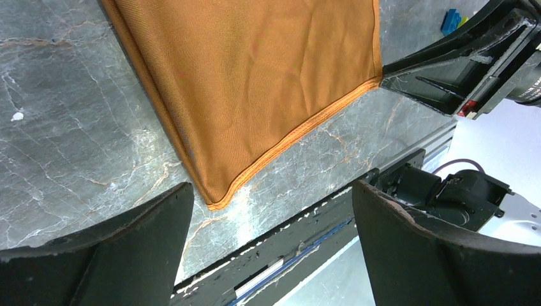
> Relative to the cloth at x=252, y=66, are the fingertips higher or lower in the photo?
lower
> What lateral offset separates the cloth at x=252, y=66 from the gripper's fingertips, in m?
left: 0.014 m
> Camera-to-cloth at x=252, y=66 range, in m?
about 0.207 m
